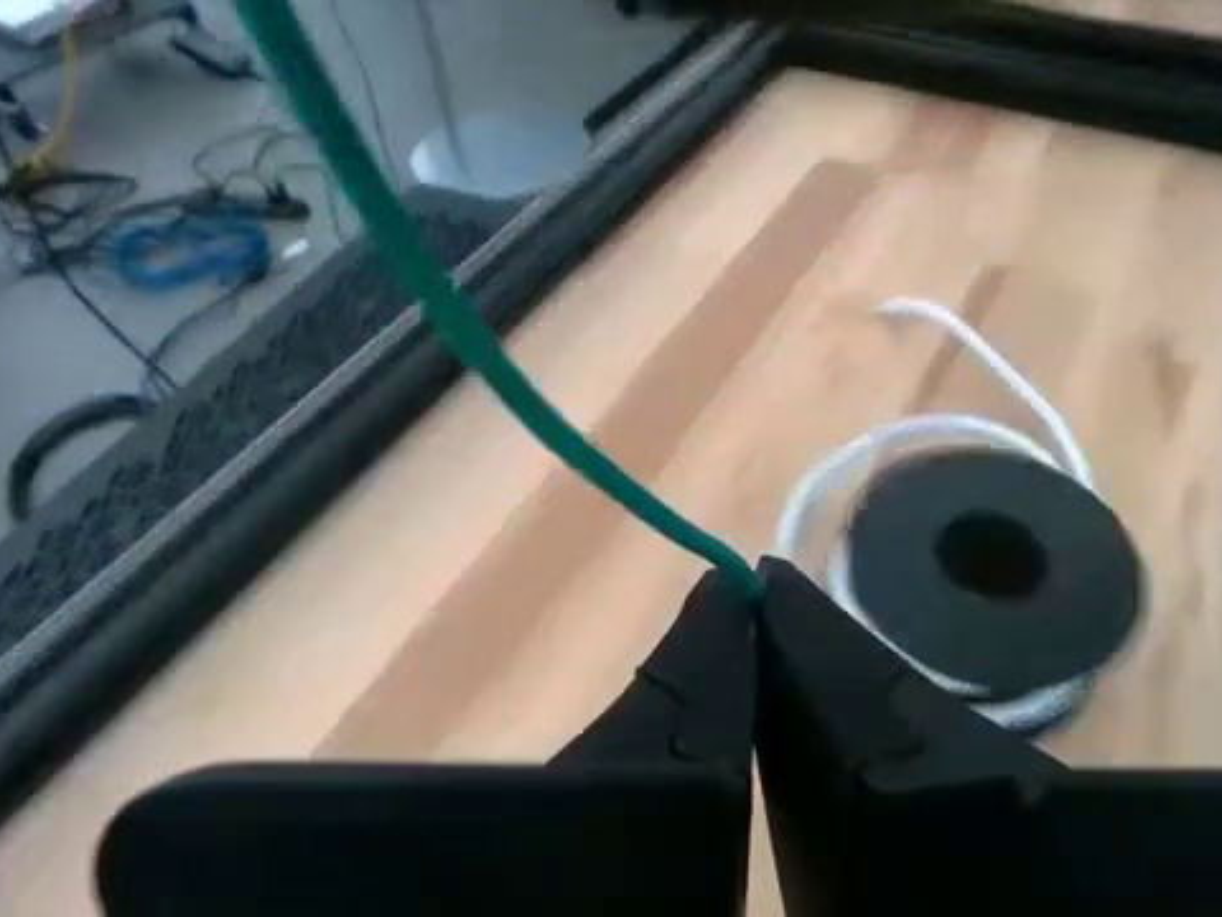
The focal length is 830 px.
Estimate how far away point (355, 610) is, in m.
0.229
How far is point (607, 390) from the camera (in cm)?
28.0
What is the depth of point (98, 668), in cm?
20.4
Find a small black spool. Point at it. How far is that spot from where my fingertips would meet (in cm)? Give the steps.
Where the fingertips would meet: pixel (747, 610), depth: about 11.0 cm
Small black spool: pixel (996, 561), depth: about 19.8 cm
Forward = object depth - fingertip depth = 19.8 - 11.0 = 8.8 cm
Right of the fingertips: about 6.9 cm
Down from the fingertips: about 0.4 cm
Straight-line distance = sqrt(forward^2 + right^2 + down^2) = sqrt(8.8^2 + 6.9^2 + 0.4^2) = 11.2 cm
